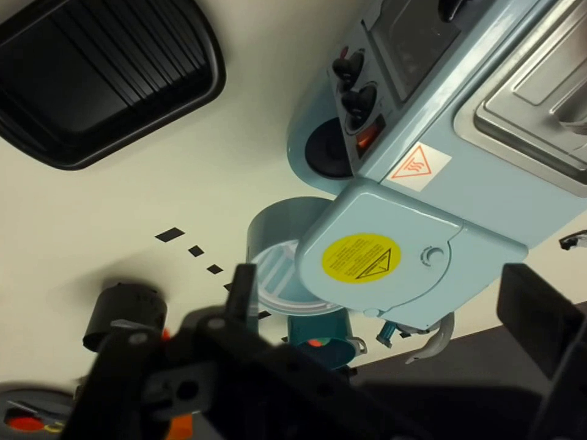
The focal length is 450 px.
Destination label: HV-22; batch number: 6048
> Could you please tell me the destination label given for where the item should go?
HV-22
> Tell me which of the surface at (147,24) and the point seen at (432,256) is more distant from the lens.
the surface at (147,24)
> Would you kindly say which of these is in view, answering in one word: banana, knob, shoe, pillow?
Knob
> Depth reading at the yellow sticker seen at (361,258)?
about 366 mm
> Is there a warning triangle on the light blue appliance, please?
Yes, there is a warning triangle on it.
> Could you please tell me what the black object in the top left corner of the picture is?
A black tray
